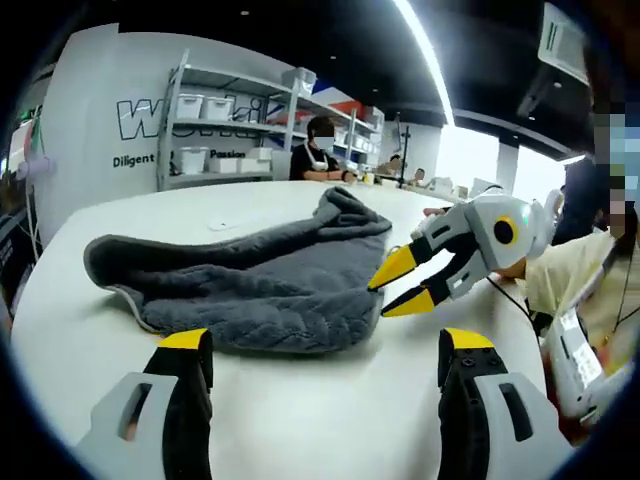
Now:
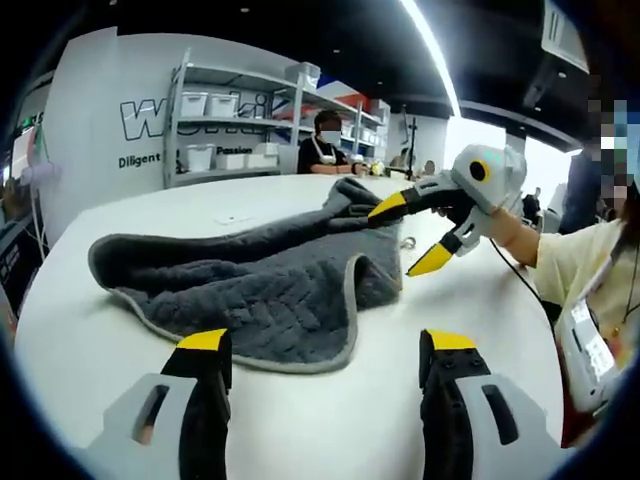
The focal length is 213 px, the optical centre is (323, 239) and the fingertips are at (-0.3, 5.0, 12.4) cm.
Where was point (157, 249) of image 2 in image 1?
[151, 253]
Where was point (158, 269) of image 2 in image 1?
[153, 273]
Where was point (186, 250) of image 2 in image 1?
[180, 256]
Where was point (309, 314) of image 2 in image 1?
[299, 321]
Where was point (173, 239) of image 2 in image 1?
[167, 244]
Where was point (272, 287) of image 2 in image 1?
[263, 293]
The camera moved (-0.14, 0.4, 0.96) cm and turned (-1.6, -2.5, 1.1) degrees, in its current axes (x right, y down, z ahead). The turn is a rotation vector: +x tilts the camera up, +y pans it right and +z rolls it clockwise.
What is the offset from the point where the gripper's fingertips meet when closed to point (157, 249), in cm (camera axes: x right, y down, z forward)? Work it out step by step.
Same point in image 1: (151, 253)
Lens distortion: too large to triangulate
Estimated depth ≈ 16.3 cm
Right of the camera ≈ -16.5 cm
Down from the camera ≈ 1.0 cm
Offset = (right, down, depth) − fingertips = (-16.5, 1.0, 16.3) − (-0.3, 5.0, 12.4) = (-16.2, -4.0, 3.9) cm
Between the fingers? no
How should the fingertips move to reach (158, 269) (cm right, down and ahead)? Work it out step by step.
Same point in image 1: (153, 273)
Lens distortion: too large to triangulate
Estimated depth ≈ 16.5 cm
Right of the camera ≈ -16.7 cm
Down from the camera ≈ 3.0 cm
Offset = (right, down, depth) − fingertips = (-16.7, 3.0, 16.5) − (-0.3, 5.0, 12.4) = (-16.4, -2.0, 4.1) cm
Between the fingers? no
